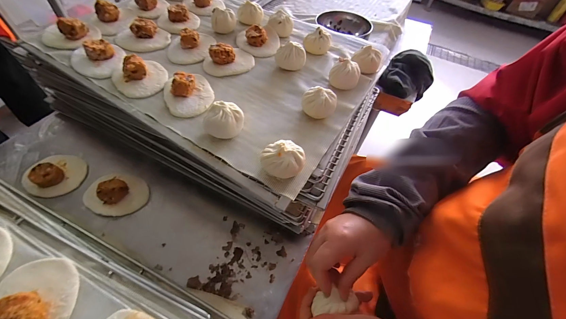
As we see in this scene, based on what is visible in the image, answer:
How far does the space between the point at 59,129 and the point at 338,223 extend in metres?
0.581

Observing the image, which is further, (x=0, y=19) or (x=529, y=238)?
(x=0, y=19)

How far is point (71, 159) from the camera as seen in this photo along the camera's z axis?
479 millimetres

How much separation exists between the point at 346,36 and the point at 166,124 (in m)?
0.451

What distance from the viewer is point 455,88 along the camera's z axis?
205.8cm

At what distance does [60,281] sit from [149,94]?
11.03 inches

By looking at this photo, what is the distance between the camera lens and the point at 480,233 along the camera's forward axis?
0.211m

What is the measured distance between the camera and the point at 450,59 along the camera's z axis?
2184 mm

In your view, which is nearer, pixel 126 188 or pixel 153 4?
pixel 126 188

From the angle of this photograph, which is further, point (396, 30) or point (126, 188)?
point (396, 30)

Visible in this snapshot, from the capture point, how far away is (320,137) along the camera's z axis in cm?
39.2

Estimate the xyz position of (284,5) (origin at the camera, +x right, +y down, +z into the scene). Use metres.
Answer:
(0.004, -0.498, 0.819)

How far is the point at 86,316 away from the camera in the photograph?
10.09 inches

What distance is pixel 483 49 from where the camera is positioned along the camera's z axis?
220.1cm

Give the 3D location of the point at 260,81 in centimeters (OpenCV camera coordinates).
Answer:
(-4.2, -14.3, 46.7)

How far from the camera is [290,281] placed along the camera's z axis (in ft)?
1.272

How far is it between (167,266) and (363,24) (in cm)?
69.3

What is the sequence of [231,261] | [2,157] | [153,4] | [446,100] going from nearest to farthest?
[231,261]
[2,157]
[153,4]
[446,100]

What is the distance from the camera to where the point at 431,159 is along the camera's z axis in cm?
33.0

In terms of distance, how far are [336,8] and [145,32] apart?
0.620m

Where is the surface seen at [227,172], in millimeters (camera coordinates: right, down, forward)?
(-76, 17, 344)

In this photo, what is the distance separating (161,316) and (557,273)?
1.110 feet

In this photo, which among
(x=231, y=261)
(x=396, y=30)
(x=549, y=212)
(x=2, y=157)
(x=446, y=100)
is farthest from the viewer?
(x=446, y=100)
